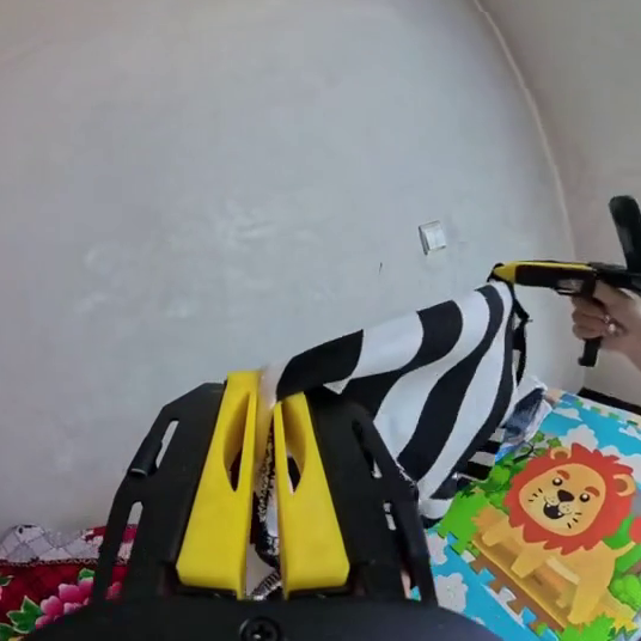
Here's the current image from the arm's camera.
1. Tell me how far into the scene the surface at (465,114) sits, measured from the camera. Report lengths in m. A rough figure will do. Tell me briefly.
The surface at (465,114) lies at roughly 1.50 m from the camera.
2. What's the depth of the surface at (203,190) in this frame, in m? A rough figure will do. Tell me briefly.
Looking through the camera, the surface at (203,190) is about 1.03 m away.
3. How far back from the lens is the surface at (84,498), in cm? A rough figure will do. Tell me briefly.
The range from the camera to the surface at (84,498) is 89 cm.
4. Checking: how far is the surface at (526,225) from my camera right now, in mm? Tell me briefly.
The range from the camera to the surface at (526,225) is 1733 mm.
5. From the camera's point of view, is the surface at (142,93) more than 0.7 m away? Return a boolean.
true
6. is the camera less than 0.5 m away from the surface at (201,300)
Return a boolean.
false
